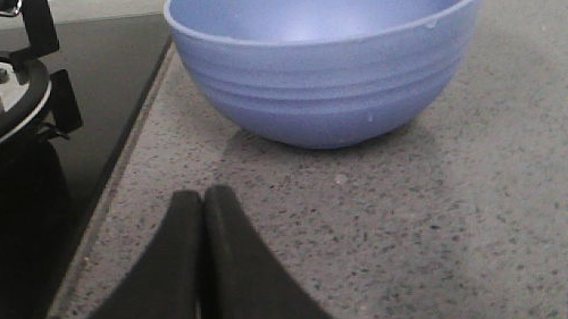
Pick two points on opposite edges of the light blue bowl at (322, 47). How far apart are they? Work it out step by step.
Actual size ≈ 12.4 cm
Opposite edges: (184, 63), (473, 31)
Size in the image = sqrt((473 - 184)^2 + (63 - 31)^2) = 291 px
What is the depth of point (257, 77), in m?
0.225
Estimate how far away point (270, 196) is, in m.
0.247
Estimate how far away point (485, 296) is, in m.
0.185
